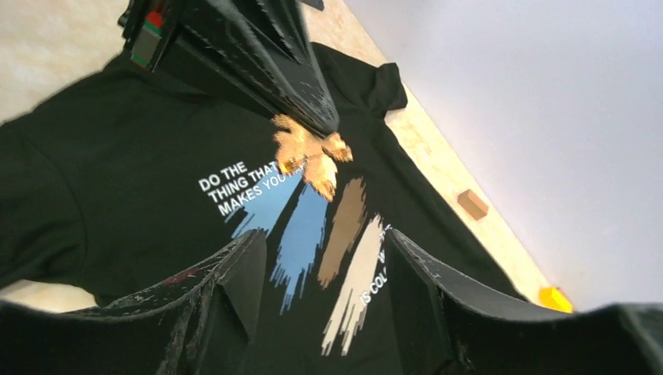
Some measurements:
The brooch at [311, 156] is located 3.9 cm from the end effector's fingertips.
